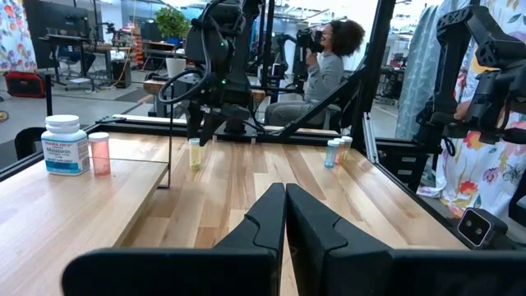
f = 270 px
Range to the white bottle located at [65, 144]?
37.9 centimetres
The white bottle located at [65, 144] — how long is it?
9.1 centimetres
